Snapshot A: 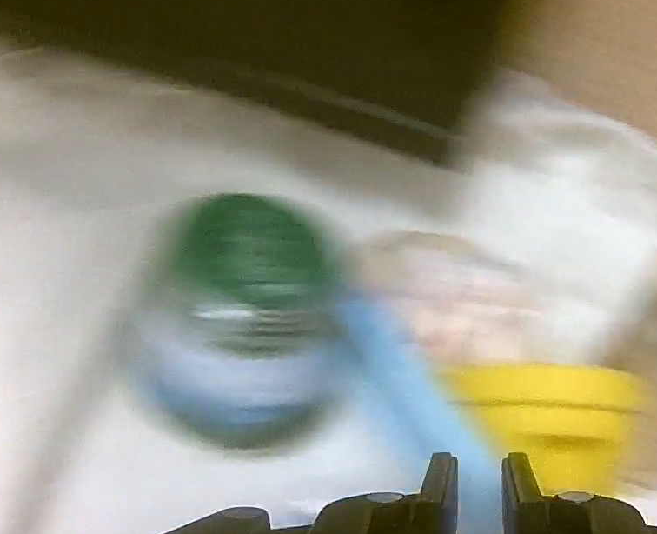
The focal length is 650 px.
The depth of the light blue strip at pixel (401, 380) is 0.227 m.
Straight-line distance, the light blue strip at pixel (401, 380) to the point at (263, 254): 0.066 m.
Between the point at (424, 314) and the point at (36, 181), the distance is 0.193 m.
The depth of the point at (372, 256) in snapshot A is 0.321 m.
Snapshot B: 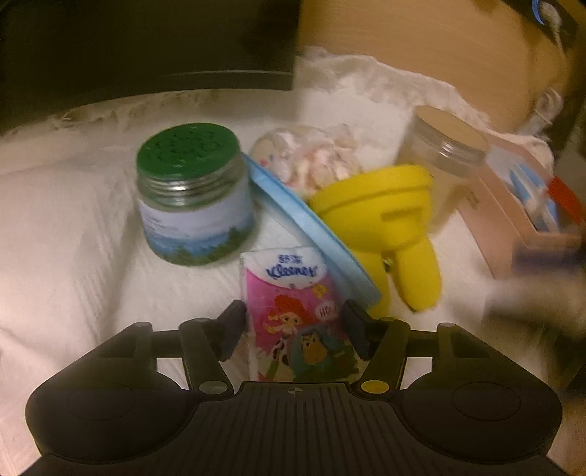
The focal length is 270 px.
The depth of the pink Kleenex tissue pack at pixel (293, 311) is 0.129 m.
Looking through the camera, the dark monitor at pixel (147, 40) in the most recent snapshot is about 0.168 m away.
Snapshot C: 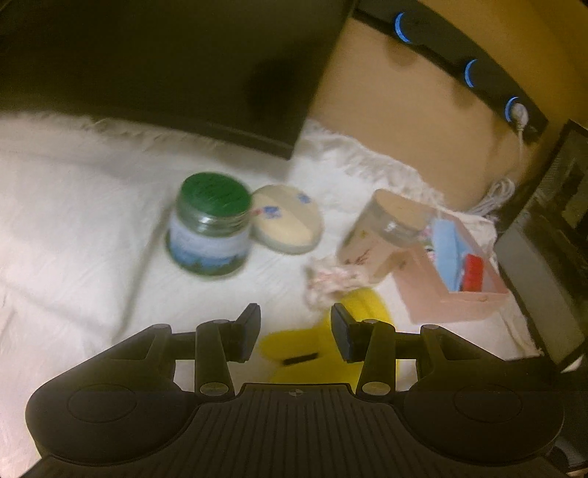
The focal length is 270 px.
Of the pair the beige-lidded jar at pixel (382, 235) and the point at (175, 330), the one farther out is the beige-lidded jar at pixel (382, 235).
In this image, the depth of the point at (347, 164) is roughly 0.413 m.
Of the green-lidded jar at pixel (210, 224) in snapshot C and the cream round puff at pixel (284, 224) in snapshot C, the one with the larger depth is the cream round puff.
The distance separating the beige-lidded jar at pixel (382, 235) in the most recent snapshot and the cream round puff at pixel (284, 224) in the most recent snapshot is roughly 0.111 m.
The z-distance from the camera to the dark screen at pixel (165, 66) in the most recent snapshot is 0.236 m.
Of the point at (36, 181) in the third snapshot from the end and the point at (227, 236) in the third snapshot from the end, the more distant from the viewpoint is the point at (36, 181) in the third snapshot from the end.
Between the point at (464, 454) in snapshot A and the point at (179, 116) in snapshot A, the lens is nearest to the point at (464, 454) in snapshot A.
